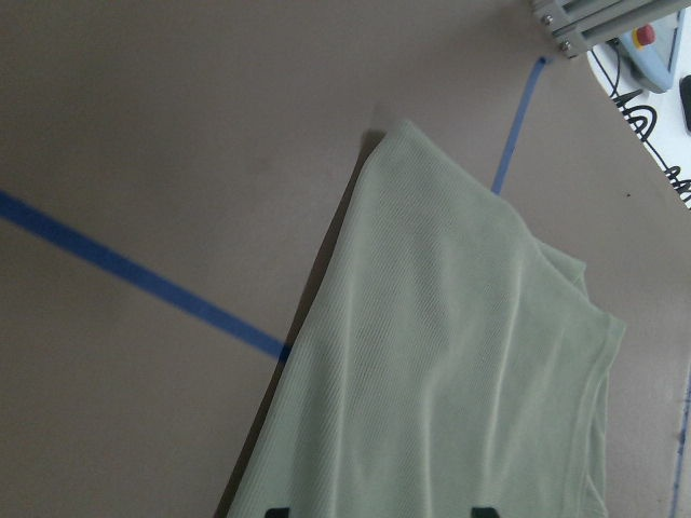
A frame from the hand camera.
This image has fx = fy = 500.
### I'm checking: point (371, 160) further than 500 mm from the camera? True or false?
false

### Give the depth of point (644, 338) relative to the camera. Measure in mm. Digits only.
528

### closer to camera: point (18, 207) or point (366, 364)?
point (18, 207)

### Range to point (367, 294)? Measure in mm. Digits only.
308

### Estimate the camera's range to point (194, 460). Measure in mm. Digits only.
240

### What's the 3D distance point (366, 364) to point (371, 160)? Measure in mm. Digits only.
128

### Estimate depth: point (631, 324). Measure in mm. Digits only.
514

